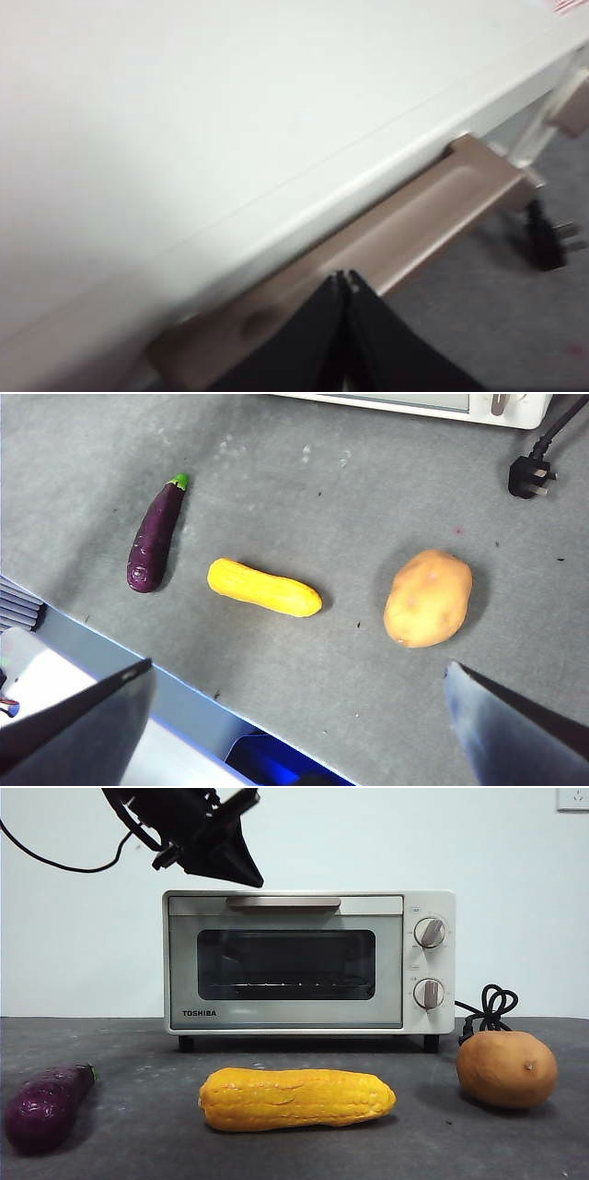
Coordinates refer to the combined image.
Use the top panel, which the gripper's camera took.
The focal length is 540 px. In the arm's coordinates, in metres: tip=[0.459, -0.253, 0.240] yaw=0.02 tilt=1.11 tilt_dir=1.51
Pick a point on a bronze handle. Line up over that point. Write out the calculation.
Bronze handle: pixel (430, 216)
Spot straight below the gripper: (338, 338)
Offset right in the image ≈ 0.033 m
Offset up in the image ≈ 0.052 m
Image right, in the arm's axes = (cos(yaw), sin(yaw)) = (cos(0.02), sin(0.02)) = (1.000, 0.020)
Image up, in the arm's axes = (-sin(yaw), cos(yaw)) = (-0.020, 1.000)
Move = offset right × image right + offset up × image up = 0.033 × (1.000, 0.020) + 0.052 × (-0.020, 1.000) = (0.032, 0.053) m
New position = tip + move = (0.459, -0.253) + (0.032, 0.053) = (0.491, -0.200) m
Length of the move = √(0.032² + 0.053²) = 0.062 m
Lined up already (within 0.02 m)? 0.062 ≥ 0.02, so no
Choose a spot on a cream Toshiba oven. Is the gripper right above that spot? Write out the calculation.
Cream Toshiba oven: pixel (194, 72)
Spot straight below the gripper: (338, 338)
Offset right in the image ≈ -0.050 m
Offset up in the image ≈ 0.087 m
Image right, in the arm's axes = (cos(yaw), sin(yaw)) = (cos(0.02), sin(0.02)) = (1.000, 0.020)
Image up, in the arm's axes = (-sin(yaw), cos(yaw)) = (-0.020, 1.000)
Move = offset right × image right + offset up × image up = -0.050 × (1.000, 0.020) + 0.087 × (-0.020, 1.000) = (-0.052, 0.086) m
New position = tip + move = (0.459, -0.253) + (-0.052, 0.086) = (0.407, -0.167) m
Length of the move = √((-0.052)² + 0.086²) = 0.100 m
Lined up (within 0.02 m)? 0.100 ≥ 0.02, so no
